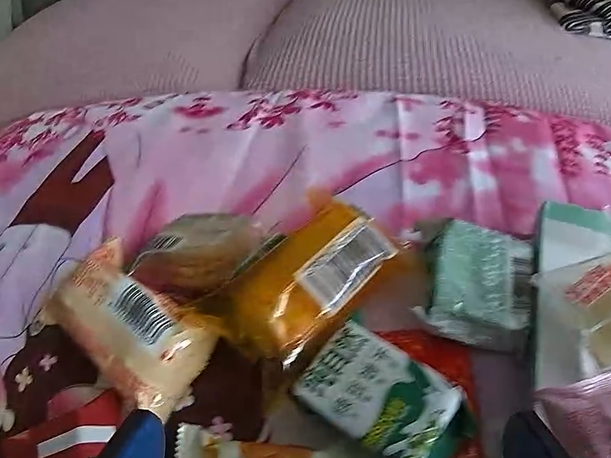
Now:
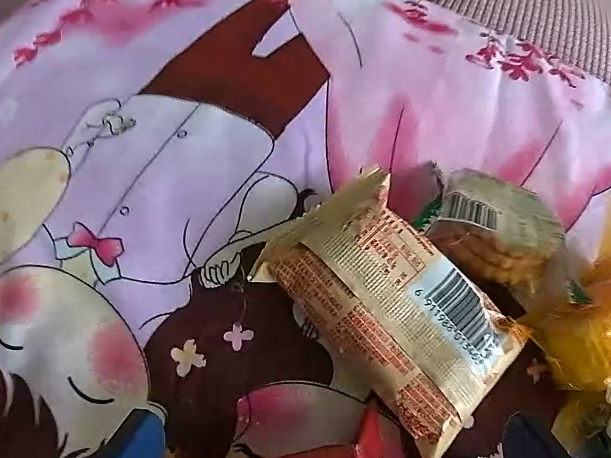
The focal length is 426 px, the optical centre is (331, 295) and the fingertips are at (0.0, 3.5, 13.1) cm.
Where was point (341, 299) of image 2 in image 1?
[72, 321]
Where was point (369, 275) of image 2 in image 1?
[81, 301]
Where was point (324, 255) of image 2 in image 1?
[62, 296]
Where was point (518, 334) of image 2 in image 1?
[190, 319]
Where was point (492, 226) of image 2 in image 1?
[173, 249]
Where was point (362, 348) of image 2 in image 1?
[86, 350]
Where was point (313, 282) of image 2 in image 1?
[63, 315]
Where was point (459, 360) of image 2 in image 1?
[135, 343]
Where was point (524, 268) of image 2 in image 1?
[207, 272]
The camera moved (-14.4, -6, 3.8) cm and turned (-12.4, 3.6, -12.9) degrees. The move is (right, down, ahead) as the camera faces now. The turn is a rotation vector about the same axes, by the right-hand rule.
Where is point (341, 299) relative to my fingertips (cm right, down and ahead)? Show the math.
Same point in image 1: (72, 321)
Lens distortion: too large to triangulate
Estimated depth ≈ 13.9 cm
Right of the camera = (x - centre x) × depth / focal length = (341 - 331) × 13.9 / 426 = 0.3 cm
Down from the camera = (y - centre y) × depth / focal length = (299 - 295) × 13.9 / 426 = 0.1 cm
Offset = (right, down, depth) - fingertips = (0.3, 0.1, 13.9) - (0.0, 3.5, 13.1) = (0.3, -3.4, 0.8) cm
Would closing now pinch that exact spot? no
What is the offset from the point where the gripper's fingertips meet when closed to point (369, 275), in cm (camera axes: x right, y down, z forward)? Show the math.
Same point in image 1: (81, 301)
Lens distortion: too large to triangulate
Estimated depth ≈ 13.8 cm
Right of the camera = (x - centre x) × depth / focal length = (369 - 331) × 13.8 / 426 = 1.2 cm
Down from the camera = (y - centre y) × depth / focal length = (275 - 295) × 13.8 / 426 = -0.6 cm
Offset = (right, down, depth) - fingertips = (1.2, -0.6, 13.8) - (0.0, 3.5, 13.1) = (1.2, -4.1, 0.7) cm
Would closing now pinch that exact spot? no
